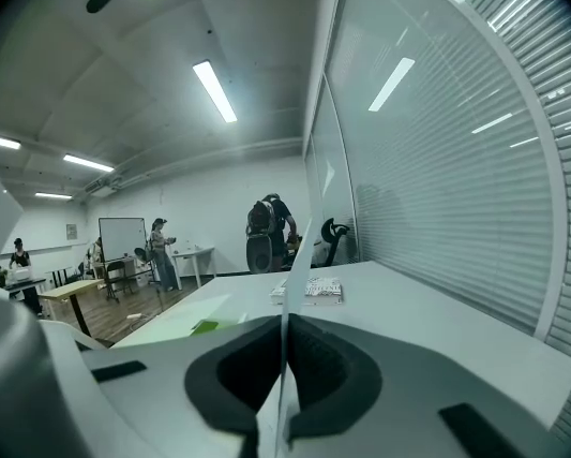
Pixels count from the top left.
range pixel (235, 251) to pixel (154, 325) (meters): 3.262
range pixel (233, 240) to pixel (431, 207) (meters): 3.580
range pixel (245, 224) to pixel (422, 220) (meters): 3.379
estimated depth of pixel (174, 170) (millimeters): 3382
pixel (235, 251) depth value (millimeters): 3579
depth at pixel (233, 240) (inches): 141.0
